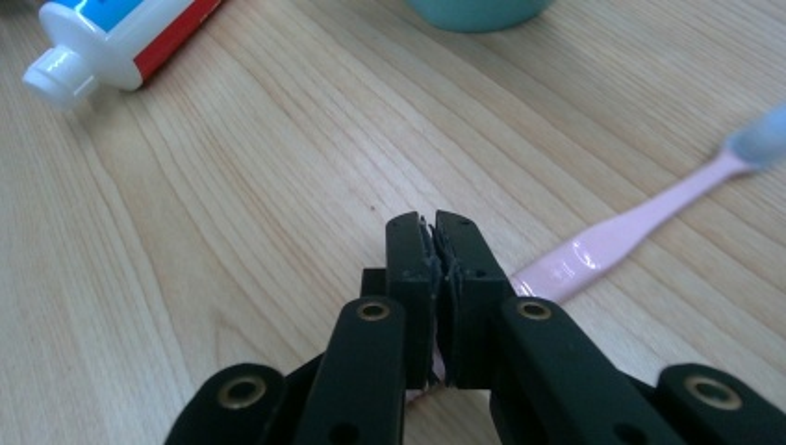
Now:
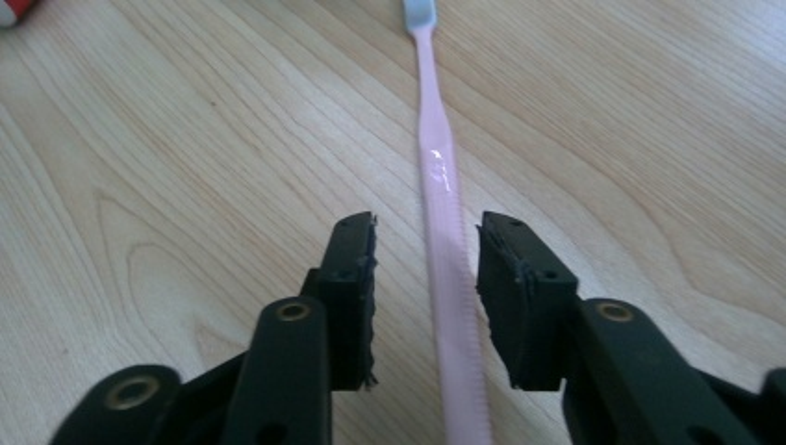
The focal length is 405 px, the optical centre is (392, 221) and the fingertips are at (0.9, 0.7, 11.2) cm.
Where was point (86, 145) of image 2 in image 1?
[206, 245]
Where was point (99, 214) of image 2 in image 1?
[216, 346]
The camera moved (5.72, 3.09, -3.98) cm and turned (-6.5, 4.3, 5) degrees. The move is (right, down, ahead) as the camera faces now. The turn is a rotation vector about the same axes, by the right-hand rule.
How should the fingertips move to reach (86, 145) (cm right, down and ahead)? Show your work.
In image 1: (206, 245)
Lens distortion: small
Without the rotation = (206, 245) rotated by (6.5, -4.3, -5) degrees = (169, 217)
Parallax in x = 169 − 86 = 83 px
Pixels from centre = 169 − 392 = -223 px
Depth = (focal length × move right − pixels from centre × move ahead) ÷ parallax = (405 × 5.72 − (-223) × (-3.98)) ÷ 83 = (2316.6 − 887.54) ÷ 83 = 1429.06 ÷ 83 = 17.2 cm
Right of the camera ≈ -13.2 cm
Down from the camera ≈ -3.3 cm
Offset = (right, down, depth) − fingertips = (-13.2, -3.3, 17.2) − (0.9, 0.7, 11.2) = (-14.1, -4.0, 6.0) cm
Would the fingertips close on that exact spot? no
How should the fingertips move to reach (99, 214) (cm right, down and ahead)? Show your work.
In image 1: (216, 346)
Lens distortion: small
Without the rotation = (216, 346) rotated by (6.5, -4.3, -5) degrees = (195, 317)
Parallax in y = 317 − 214 = 103 px
Pixels from centre = 317 − 221 = 96 px
Depth = (focal length × move down − pixels from centre × move ahead) ÷ parallax = (405 × 3.09 − 96 × (-3.98)) ÷ 103 = (1251.45 − (-382.08)) ÷ 103 = 1633.53 ÷ 103 = 15.9 cm
Right of the camera ≈ -11.7 cm
Down from the camera ≈ -0.3 cm
Offset = (right, down, depth) − fingertips = (-11.7, -0.3, 15.9) − (0.9, 0.7, 11.2) = (-12.6, -1.0, 4.7) cm
Would the fingertips close on that exact spot? no
